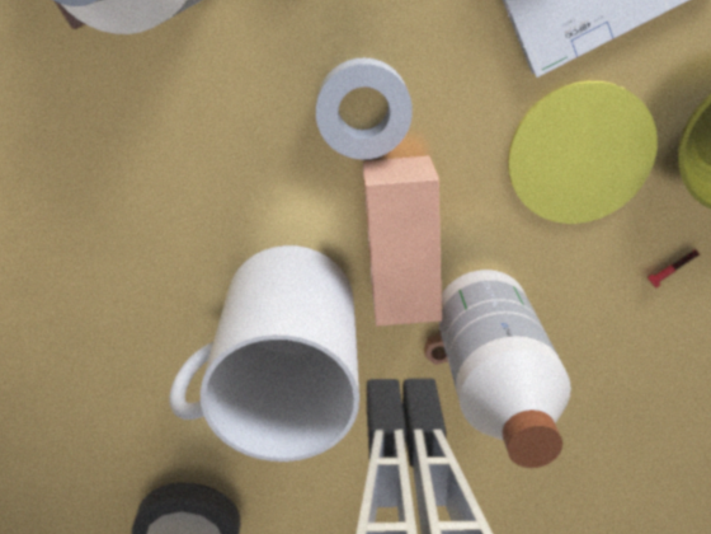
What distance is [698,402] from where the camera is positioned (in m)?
0.534

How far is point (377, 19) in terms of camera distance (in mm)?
390

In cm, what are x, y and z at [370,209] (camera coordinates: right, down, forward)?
(0.9, -3.5, 39.9)

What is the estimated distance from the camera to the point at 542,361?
384mm

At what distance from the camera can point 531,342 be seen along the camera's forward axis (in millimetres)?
393

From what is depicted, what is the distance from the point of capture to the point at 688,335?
503 millimetres

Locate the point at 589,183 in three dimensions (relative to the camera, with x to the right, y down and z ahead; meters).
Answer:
(0.156, -0.056, 0.439)

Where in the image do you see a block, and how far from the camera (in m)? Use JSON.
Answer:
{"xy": [404, 239], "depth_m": 0.409}

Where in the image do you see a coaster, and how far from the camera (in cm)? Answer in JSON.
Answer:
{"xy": [582, 151], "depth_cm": 42.8}

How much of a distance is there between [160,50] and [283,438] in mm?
251

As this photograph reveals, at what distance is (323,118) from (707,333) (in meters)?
0.335

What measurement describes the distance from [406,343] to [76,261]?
246 millimetres

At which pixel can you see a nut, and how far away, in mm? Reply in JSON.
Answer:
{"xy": [432, 355], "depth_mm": 496}

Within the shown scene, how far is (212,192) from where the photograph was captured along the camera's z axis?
0.437 m

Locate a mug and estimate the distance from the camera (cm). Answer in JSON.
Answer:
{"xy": [279, 376], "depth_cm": 46.9}

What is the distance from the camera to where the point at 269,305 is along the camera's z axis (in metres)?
0.387

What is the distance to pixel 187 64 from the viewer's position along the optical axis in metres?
0.398
